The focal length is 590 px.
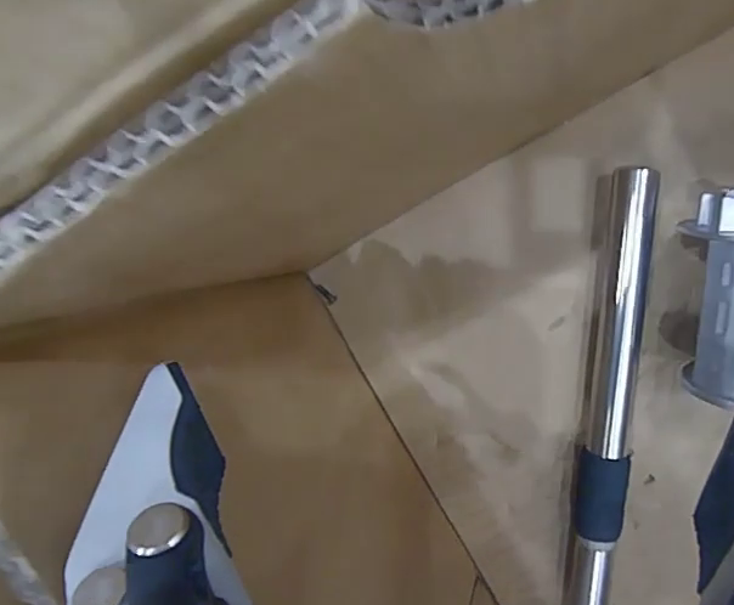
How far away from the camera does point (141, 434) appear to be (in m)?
0.111

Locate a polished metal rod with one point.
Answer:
(621,297)

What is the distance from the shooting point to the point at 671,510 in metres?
0.261

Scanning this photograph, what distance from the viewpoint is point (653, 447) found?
10.24 inches

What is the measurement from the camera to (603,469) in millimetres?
252

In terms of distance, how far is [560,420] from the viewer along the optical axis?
0.894 ft

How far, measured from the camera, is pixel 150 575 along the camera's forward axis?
0.277 ft
